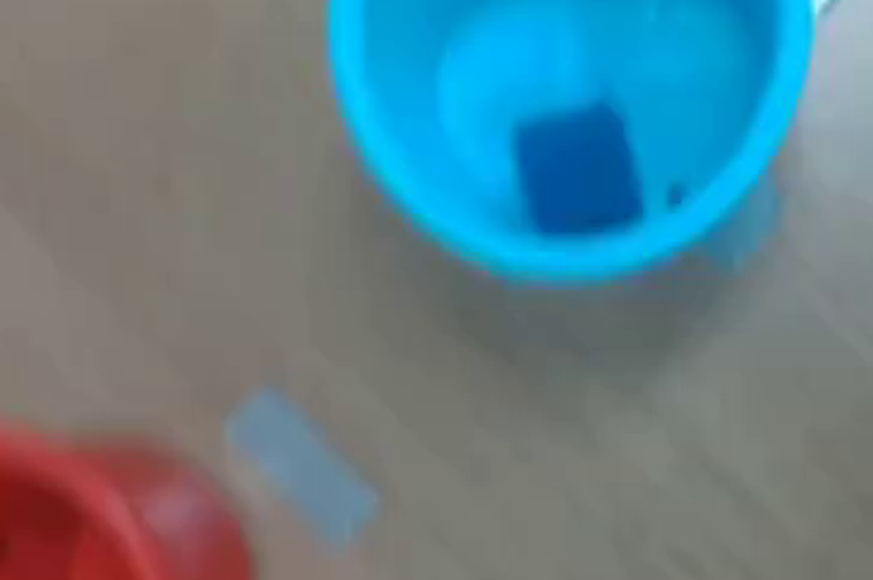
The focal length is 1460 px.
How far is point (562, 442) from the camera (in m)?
0.39
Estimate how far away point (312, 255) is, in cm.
38.5
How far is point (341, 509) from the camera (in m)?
0.39
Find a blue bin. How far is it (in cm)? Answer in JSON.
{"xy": [572, 80], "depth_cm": 36.8}
